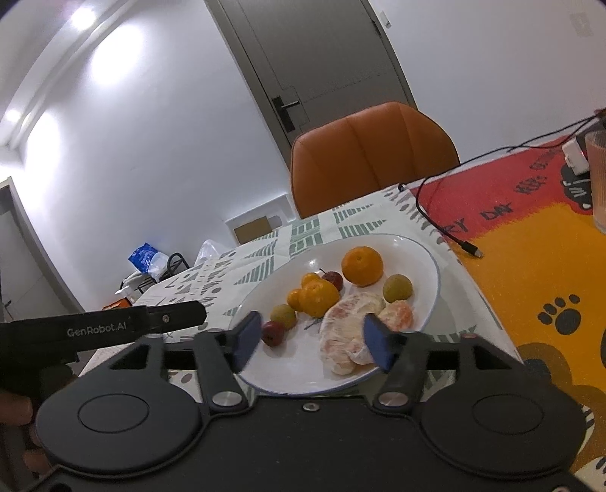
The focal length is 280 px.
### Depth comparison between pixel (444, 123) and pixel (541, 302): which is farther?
Pixel (444, 123).

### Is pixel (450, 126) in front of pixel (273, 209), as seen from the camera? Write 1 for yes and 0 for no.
1

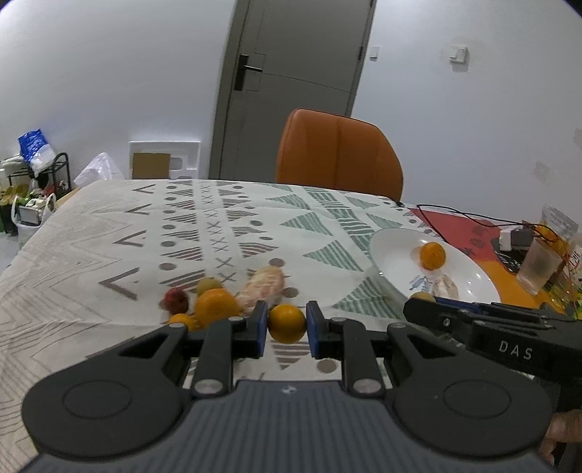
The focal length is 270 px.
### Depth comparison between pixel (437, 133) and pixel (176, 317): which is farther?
Pixel (437, 133).

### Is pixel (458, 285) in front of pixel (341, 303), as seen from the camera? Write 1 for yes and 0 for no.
0

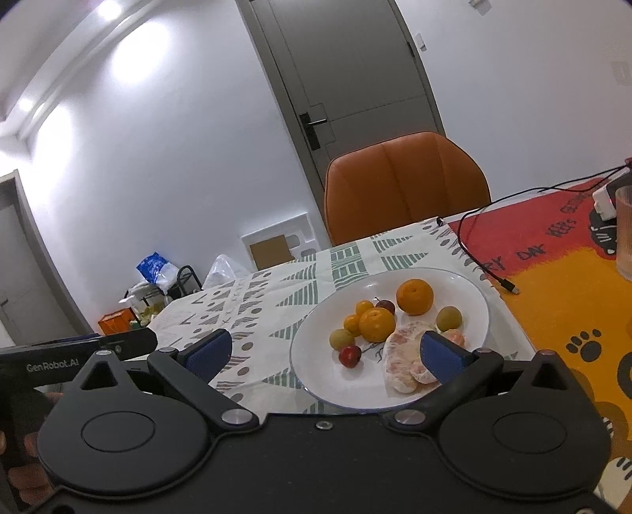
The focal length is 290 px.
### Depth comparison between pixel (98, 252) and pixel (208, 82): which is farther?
Pixel (98, 252).

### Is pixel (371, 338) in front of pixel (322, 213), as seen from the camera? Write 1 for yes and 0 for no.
1

